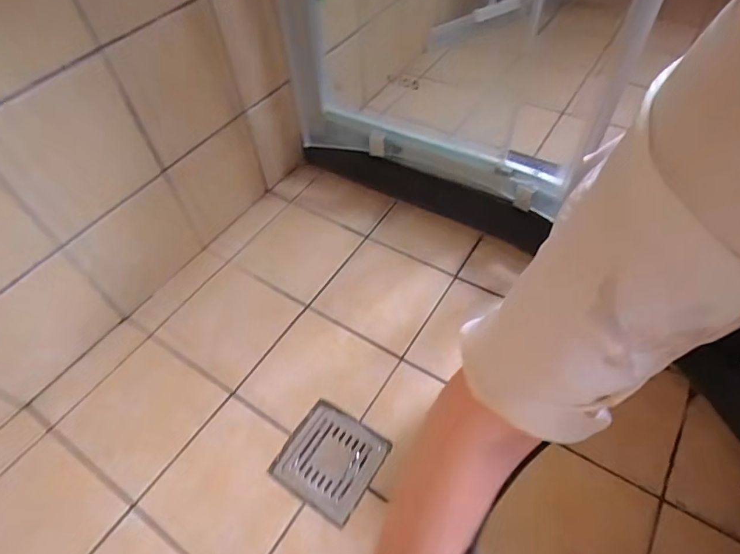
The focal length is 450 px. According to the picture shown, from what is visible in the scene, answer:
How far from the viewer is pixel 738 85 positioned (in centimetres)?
16.6

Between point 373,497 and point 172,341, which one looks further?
point 172,341

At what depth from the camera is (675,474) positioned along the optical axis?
461 mm

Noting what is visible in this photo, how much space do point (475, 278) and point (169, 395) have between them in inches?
16.56

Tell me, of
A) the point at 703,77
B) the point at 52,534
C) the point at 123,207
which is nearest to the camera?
the point at 703,77

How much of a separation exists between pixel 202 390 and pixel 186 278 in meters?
0.186

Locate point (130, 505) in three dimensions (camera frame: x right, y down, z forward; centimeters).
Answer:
(-25.0, 23.8, 45.4)

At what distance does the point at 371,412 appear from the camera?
1.694ft

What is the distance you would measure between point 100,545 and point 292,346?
0.280 metres

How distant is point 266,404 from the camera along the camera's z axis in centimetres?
52.2

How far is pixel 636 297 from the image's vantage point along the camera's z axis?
8.00 inches

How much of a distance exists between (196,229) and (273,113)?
210 millimetres

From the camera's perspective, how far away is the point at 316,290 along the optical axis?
616 mm

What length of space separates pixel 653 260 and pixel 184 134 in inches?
21.11

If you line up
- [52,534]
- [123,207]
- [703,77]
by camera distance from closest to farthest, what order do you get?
[703,77], [52,534], [123,207]

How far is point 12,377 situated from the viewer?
49.8 centimetres

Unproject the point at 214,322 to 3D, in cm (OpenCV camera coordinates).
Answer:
(-20.7, 6.1, 58.7)

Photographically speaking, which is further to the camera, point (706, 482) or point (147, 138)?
point (147, 138)

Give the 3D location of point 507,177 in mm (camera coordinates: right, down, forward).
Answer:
(179, -130, 591)

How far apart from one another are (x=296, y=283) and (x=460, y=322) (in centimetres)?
23.0

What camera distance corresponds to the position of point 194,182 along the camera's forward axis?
23.65 inches

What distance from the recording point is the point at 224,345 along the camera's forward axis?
56.8cm
